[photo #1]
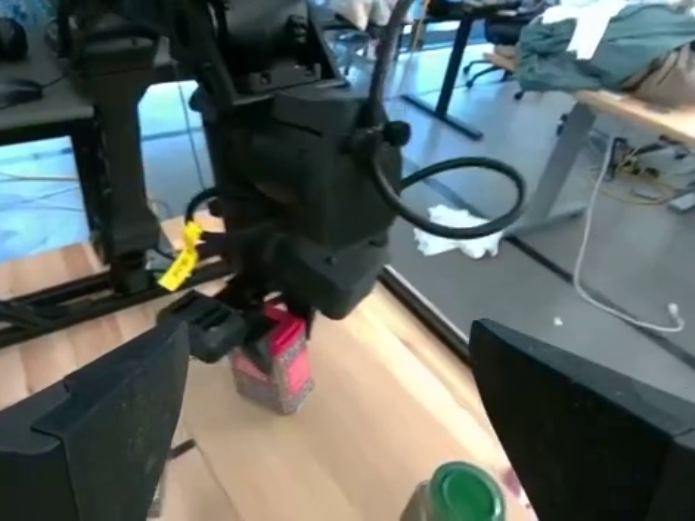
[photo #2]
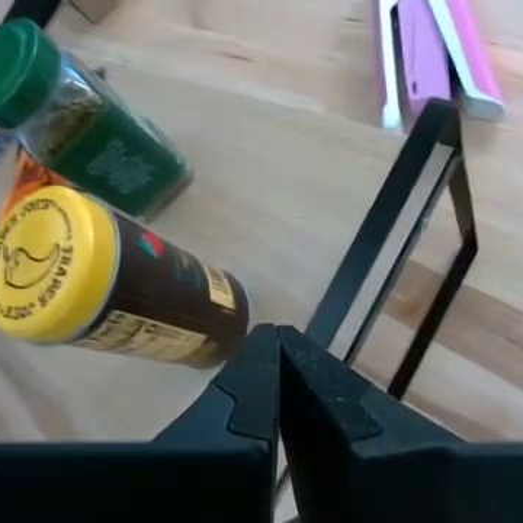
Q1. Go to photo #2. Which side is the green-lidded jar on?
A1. Left

